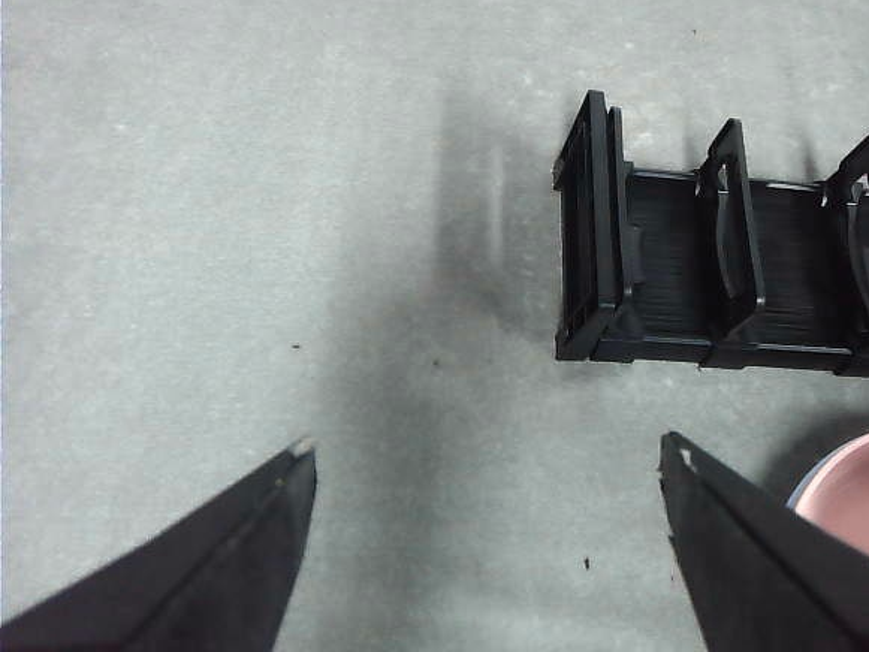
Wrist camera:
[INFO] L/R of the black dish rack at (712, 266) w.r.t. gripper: right
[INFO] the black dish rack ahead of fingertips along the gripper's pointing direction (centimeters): 26.6
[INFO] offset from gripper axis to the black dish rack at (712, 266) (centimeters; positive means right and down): (12.7, 5.1)
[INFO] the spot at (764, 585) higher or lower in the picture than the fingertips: lower
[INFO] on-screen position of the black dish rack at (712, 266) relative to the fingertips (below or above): above
